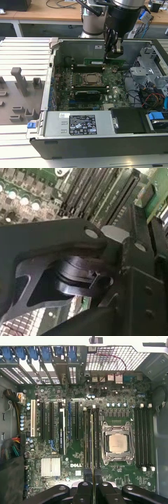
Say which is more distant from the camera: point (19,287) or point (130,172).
point (130,172)
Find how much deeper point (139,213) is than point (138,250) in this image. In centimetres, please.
3 centimeters
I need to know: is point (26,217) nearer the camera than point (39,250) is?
no
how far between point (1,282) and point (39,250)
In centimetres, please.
2 centimeters
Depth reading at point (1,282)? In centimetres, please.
8 centimeters
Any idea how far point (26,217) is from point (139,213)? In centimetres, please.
23 centimeters
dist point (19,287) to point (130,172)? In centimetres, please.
24 centimeters
